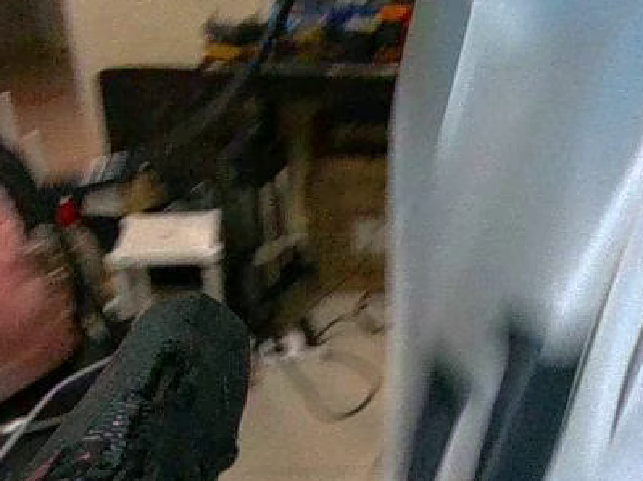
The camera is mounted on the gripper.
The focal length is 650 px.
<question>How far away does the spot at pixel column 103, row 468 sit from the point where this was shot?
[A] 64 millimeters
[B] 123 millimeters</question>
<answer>[A]</answer>
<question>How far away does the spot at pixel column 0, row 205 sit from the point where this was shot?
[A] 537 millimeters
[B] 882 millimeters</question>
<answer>[B]</answer>
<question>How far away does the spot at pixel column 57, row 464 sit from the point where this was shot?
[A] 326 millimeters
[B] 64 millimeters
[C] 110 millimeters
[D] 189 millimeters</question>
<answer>[B]</answer>
